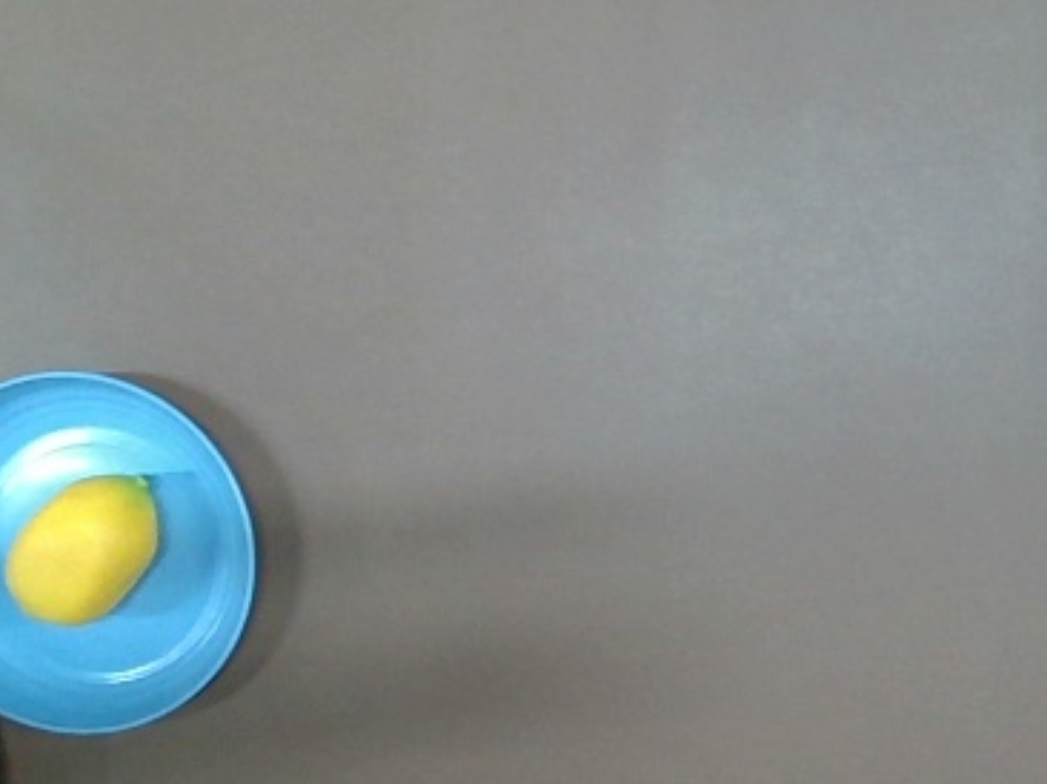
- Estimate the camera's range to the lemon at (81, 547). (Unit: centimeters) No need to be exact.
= 54
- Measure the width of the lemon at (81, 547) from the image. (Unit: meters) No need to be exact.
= 0.06
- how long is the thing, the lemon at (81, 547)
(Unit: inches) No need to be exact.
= 3
